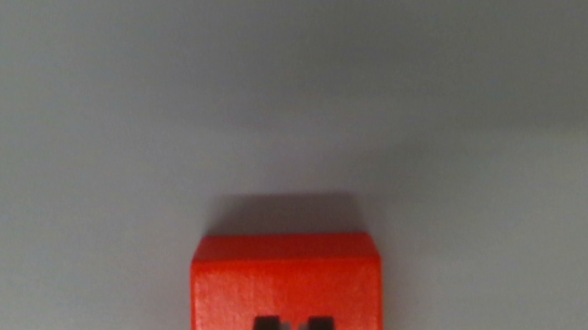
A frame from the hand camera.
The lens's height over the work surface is 18.7 centimeters.
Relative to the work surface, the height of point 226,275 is 2.0 centimeters.
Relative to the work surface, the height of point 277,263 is 1.9 centimeters.
